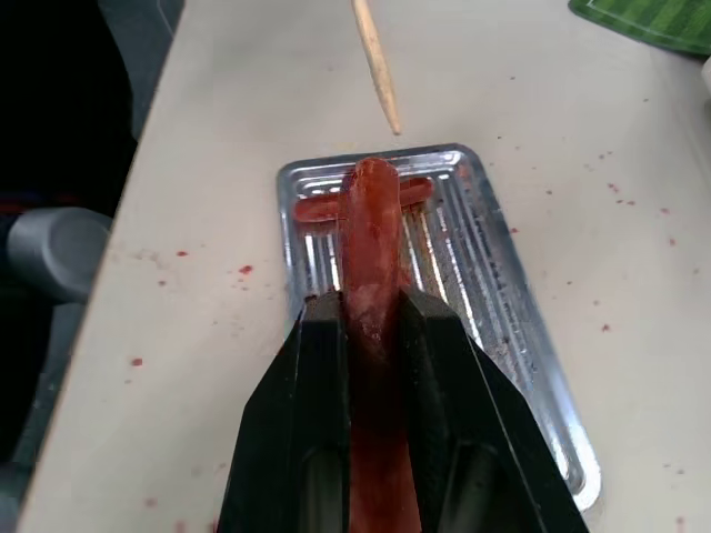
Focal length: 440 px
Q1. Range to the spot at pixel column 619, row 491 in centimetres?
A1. 20.6 centimetres.

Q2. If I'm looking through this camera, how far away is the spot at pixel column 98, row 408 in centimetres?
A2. 22.8 centimetres.

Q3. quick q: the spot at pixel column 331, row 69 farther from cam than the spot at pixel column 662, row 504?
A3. Yes.

